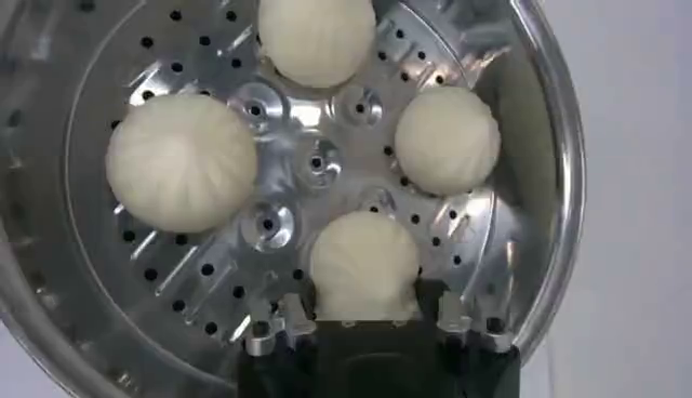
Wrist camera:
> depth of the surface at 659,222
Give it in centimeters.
35.7cm
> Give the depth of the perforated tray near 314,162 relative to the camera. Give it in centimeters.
23.1cm
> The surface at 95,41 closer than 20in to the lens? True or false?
true
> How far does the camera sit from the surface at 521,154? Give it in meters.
0.230m
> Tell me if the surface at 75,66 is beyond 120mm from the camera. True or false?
true
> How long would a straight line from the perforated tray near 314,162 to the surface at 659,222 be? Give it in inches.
14.4in
